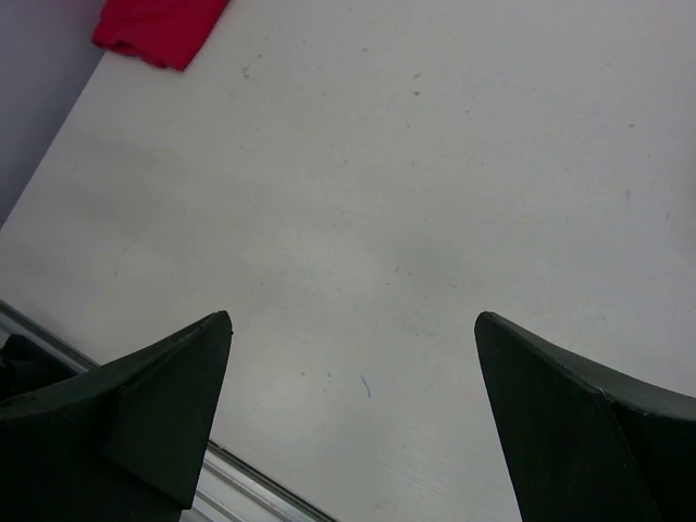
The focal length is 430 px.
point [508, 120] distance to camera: 50.4 cm
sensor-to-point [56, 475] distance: 6.4 cm
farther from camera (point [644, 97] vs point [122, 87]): point [122, 87]
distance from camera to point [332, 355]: 48.7 cm
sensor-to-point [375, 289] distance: 49.3 cm
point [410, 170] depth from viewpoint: 52.1 cm
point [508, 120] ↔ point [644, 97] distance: 14.4 cm
